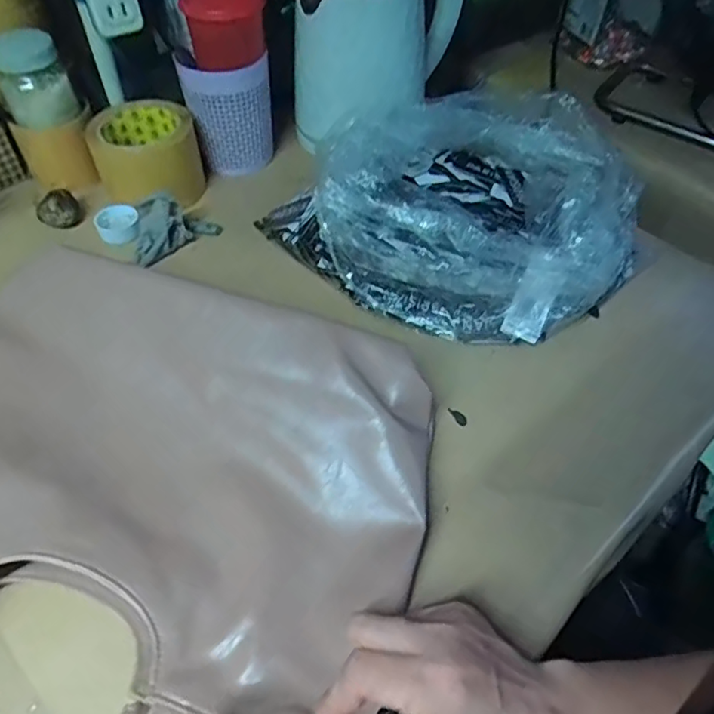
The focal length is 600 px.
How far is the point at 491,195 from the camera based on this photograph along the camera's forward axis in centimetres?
55.4

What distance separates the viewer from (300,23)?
59.3 centimetres

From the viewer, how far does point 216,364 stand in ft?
1.369

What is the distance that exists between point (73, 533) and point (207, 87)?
17.26 inches

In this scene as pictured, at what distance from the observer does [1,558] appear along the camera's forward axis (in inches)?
13.29

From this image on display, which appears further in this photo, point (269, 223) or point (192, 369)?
point (269, 223)

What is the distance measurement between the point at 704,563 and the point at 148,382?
0.497 metres

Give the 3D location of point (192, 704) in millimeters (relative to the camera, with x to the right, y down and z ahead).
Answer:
(-87, 184, 315)

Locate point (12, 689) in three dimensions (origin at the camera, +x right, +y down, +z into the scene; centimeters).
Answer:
(-19.8, 19.1, 34.1)

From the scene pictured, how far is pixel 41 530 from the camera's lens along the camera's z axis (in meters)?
0.352

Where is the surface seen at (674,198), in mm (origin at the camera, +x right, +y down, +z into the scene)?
(391, -195, 733)

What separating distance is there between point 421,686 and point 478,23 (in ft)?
2.830

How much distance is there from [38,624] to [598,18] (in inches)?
36.64

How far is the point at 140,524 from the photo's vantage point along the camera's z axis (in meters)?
0.372

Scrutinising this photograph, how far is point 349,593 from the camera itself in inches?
13.88

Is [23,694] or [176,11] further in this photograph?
[176,11]

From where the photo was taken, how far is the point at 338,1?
1.822ft

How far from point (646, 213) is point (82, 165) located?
0.670 m

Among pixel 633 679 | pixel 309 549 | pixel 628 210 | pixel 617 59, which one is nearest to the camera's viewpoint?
pixel 633 679

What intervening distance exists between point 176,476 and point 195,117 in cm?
39.6

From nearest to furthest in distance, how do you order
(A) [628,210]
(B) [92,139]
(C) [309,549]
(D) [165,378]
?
(C) [309,549]
(D) [165,378]
(A) [628,210]
(B) [92,139]

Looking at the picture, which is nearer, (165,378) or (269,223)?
(165,378)

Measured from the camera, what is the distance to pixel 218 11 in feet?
1.765
